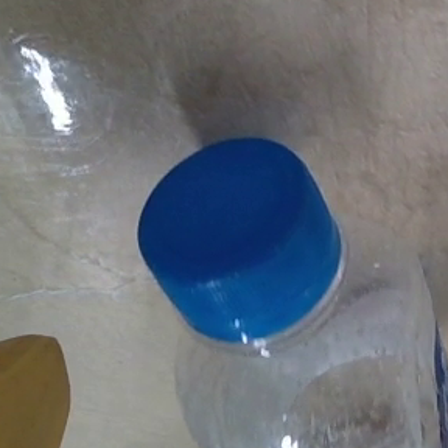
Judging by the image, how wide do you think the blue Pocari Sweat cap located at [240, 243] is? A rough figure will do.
About 3 cm
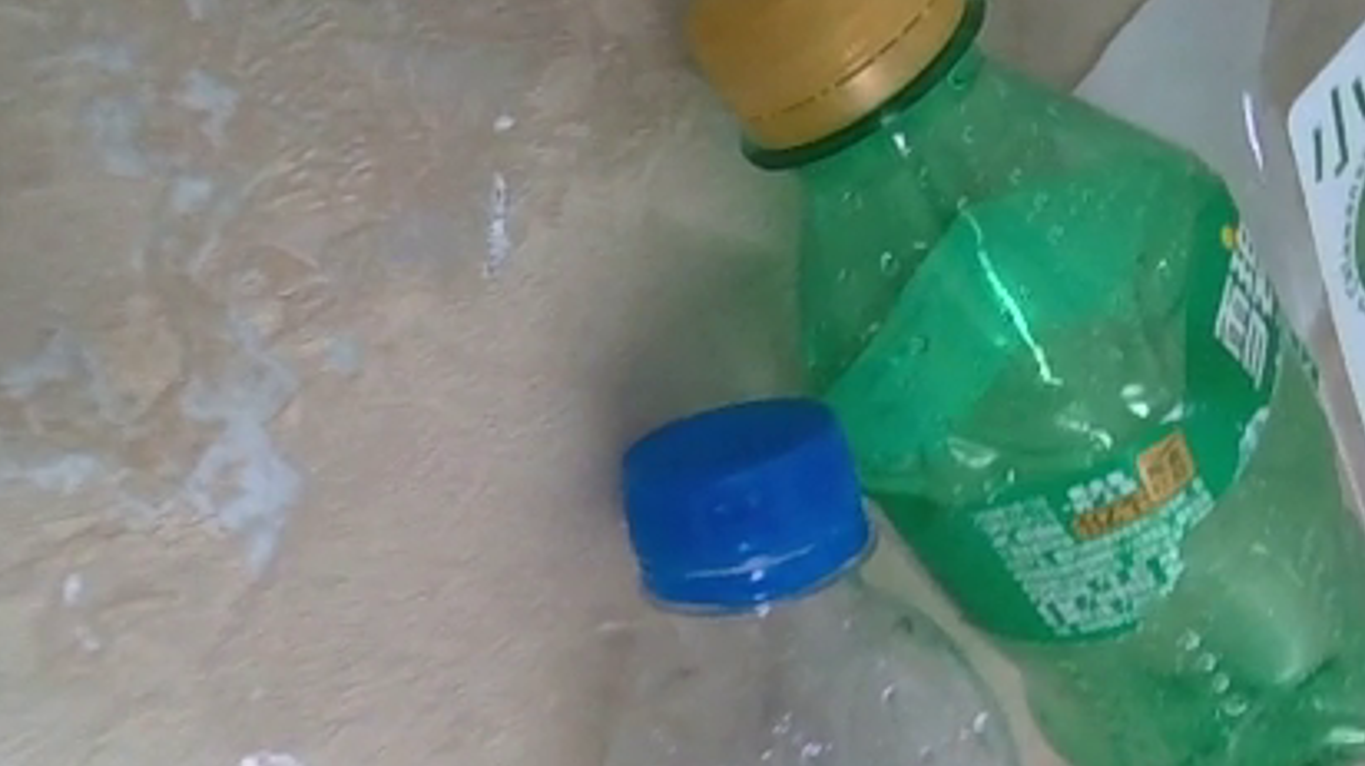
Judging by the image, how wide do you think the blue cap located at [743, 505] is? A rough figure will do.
About 3 cm
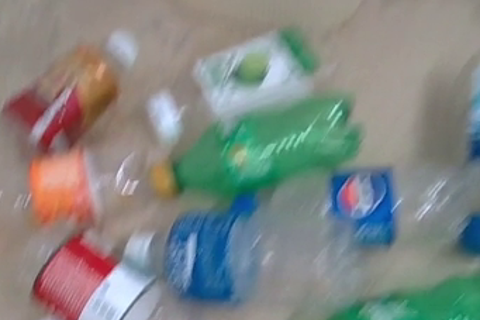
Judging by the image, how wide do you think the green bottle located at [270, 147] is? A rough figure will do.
About 5 cm
